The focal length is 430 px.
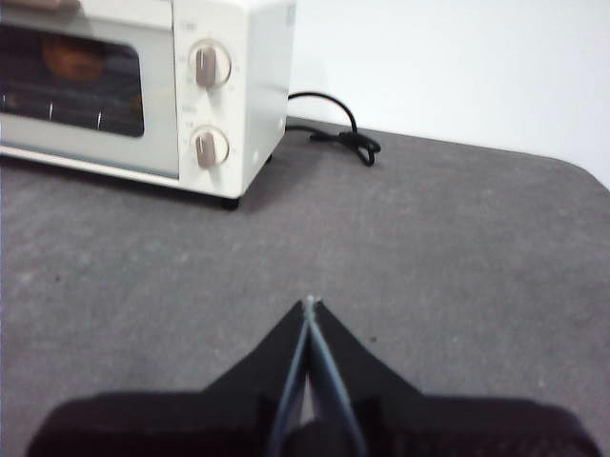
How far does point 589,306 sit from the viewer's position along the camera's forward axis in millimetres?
407

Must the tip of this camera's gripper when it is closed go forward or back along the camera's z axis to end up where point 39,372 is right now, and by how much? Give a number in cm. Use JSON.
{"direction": "forward", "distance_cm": 13.2}

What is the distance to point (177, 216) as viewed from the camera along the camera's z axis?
0.44 m

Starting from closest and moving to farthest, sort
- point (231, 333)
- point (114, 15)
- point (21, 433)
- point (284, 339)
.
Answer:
point (284, 339) < point (21, 433) < point (231, 333) < point (114, 15)

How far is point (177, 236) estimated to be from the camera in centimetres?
40.9

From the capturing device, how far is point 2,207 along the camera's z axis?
40.8 cm

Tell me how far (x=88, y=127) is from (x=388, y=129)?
1.710 ft

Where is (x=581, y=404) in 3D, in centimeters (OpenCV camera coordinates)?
(19.1, 12.6, 30.5)

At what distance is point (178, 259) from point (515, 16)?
0.63 m

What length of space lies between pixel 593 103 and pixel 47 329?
0.82 metres

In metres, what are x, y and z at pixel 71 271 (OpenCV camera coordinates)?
(-0.193, 0.036, 0.346)

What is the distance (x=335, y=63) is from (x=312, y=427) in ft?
2.34

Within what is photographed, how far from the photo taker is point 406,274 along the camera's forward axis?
41.0 centimetres

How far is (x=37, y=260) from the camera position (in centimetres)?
35.2

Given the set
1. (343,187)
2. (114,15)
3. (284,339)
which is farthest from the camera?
(343,187)

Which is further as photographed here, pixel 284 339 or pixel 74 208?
pixel 74 208

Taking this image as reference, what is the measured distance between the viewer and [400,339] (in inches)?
13.17

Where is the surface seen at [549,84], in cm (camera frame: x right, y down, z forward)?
(39.2, -23.7, 71.4)

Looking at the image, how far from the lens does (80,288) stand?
1.089ft

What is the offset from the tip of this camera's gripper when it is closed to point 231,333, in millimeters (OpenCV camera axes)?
(-60, 52, 182)

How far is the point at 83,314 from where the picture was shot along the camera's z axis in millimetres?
310

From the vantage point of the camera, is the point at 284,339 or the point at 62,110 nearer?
the point at 284,339

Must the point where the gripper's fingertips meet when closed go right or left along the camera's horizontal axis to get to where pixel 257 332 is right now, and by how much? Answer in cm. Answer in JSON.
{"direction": "left", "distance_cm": 4.1}

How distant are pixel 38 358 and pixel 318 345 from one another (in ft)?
0.82

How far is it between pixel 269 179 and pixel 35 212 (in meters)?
0.25

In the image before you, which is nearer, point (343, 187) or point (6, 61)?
point (6, 61)

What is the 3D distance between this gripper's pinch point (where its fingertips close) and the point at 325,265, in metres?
0.27
